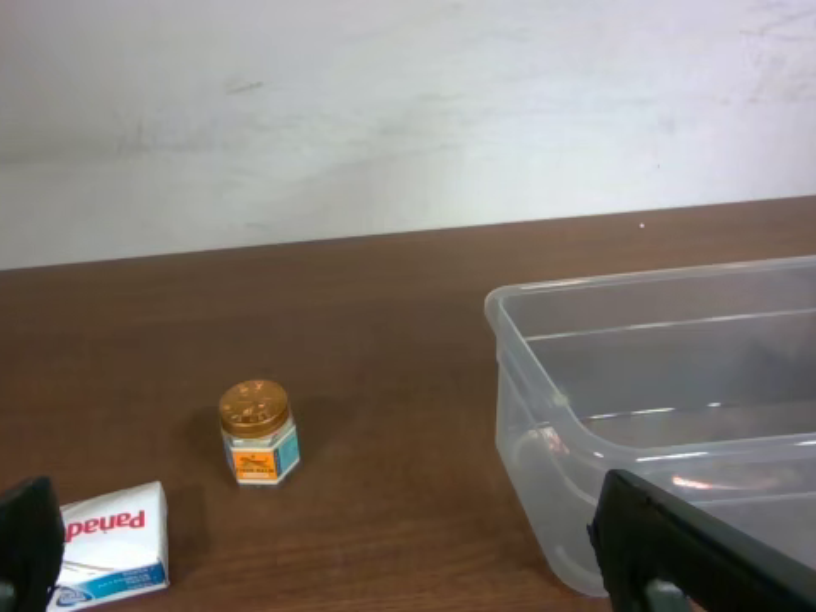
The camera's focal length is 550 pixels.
If we only count the gripper's forward direction, how far is the jar from the fingertips? In centimetres, please. No need to be exact. Format: JSON -> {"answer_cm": 17}
Does aligning the hand with the container at (680, 373) involve moving right? Format: JSON -> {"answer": true}
how far left-right is the jar relative to the hand
In centimetres, please. No need to be exact. Format: JSON Count right as positive. -> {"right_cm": -4}
How much reach is still needed along the approach axis to get level with the container at (680, 373)? In centimetres, please. No need to be exact. Format: JSON -> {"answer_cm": 20}
